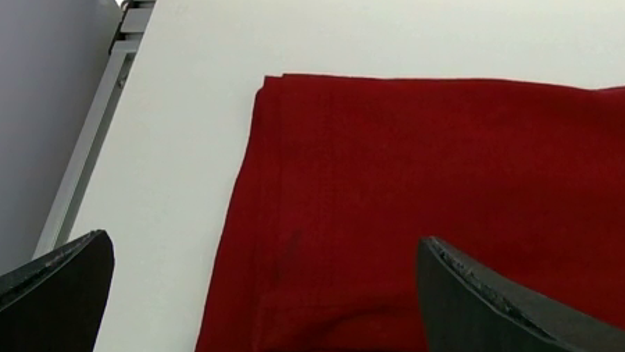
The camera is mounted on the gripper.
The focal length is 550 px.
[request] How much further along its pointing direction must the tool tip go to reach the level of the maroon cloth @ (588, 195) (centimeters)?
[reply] Approximately 6.4 centimeters.
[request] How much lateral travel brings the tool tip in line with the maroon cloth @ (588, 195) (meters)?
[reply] 0.137 meters to the right.
